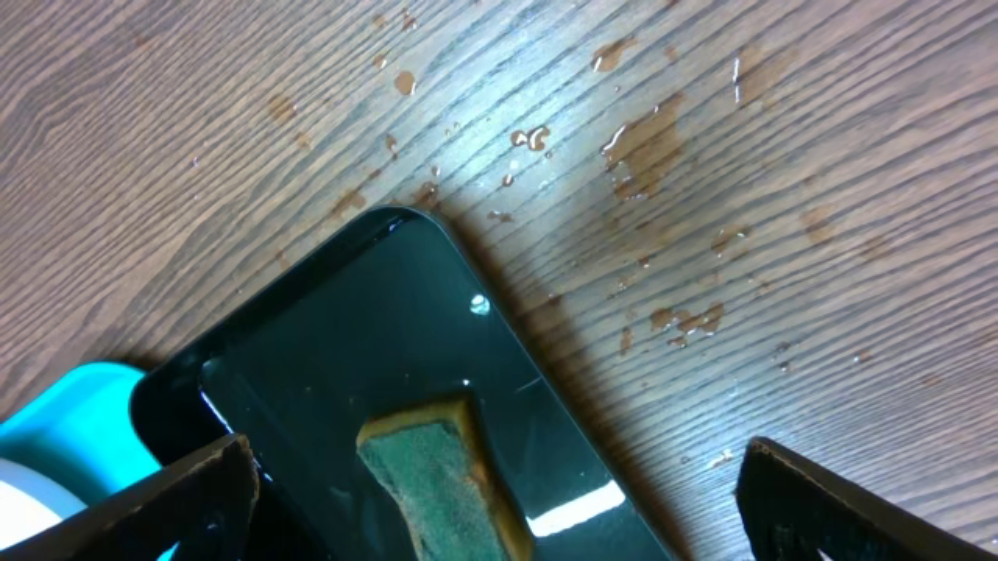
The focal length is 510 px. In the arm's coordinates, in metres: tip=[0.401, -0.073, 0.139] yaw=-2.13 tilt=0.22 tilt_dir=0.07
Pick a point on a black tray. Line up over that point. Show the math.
Black tray: pixel (392, 321)
Where the gripper would land: (538, 276)
Gap right in the image: about -0.071 m
Gap up in the image: about -0.024 m
Image right, in the arm's axes = (cos(yaw), sin(yaw)) = (cos(-2.13), sin(-2.13)) = (-0.531, -0.848)
Image up, in the arm's axes = (-sin(yaw), cos(yaw)) = (0.848, -0.531)
Move = gap right * image right + gap up * image up = -0.071 * (-0.531, -0.848) + (-0.024) * (0.848, -0.531) = (0.017, 0.073) m
Goal = tip + move = (0.401, -0.073) + (0.017, 0.073) = (0.418, 0.000) m
Length of the move = sqrt(0.017^2 + 0.073^2) = 0.075 m
Lined up before moving (within 0.02 m)? 0.075 >= 0.02, so no
